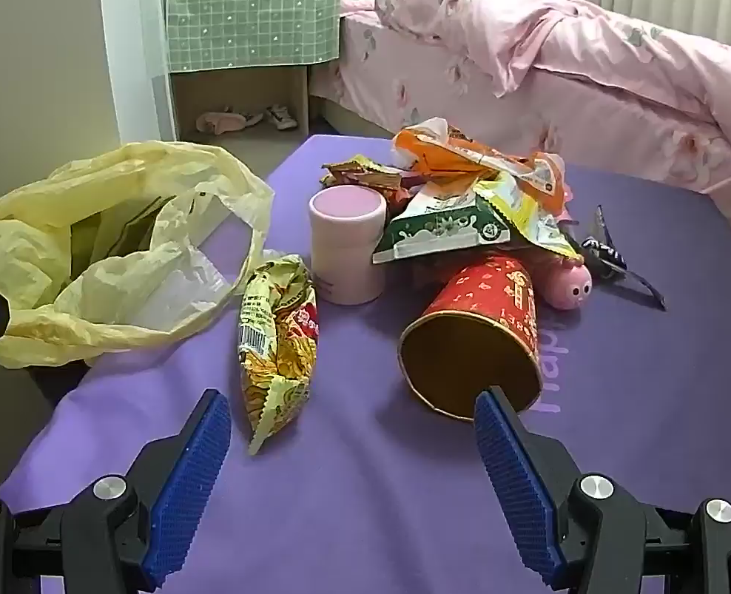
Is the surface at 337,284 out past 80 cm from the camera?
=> No.
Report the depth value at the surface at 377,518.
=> 19.4 cm.
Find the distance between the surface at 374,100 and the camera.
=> 142.9 cm.
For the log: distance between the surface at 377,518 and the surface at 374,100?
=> 144.9 cm.
